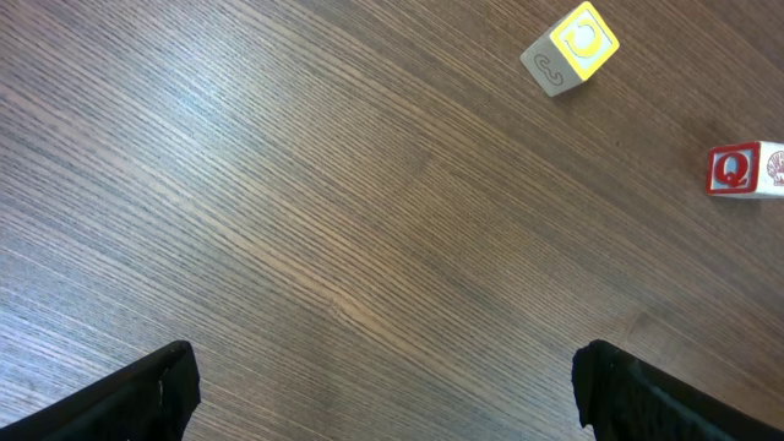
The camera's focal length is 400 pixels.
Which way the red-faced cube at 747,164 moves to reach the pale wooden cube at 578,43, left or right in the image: left.
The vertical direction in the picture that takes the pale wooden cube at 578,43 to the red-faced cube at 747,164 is down.
